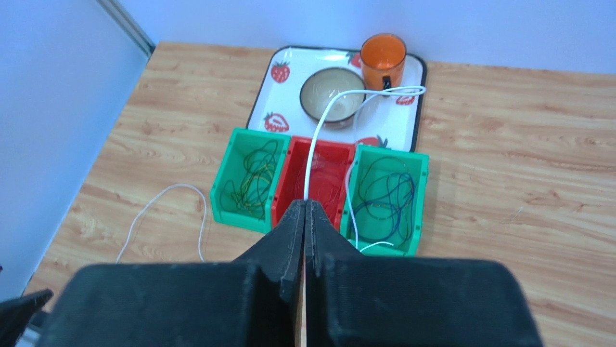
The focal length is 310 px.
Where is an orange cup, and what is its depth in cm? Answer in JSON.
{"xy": [383, 48], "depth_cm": 61.7}
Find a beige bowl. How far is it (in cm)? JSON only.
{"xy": [332, 81], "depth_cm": 64.2}
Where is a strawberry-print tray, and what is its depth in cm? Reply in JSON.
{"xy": [388, 121], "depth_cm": 63.2}
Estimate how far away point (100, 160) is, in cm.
74.8
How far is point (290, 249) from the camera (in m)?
0.087
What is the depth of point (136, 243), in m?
0.644
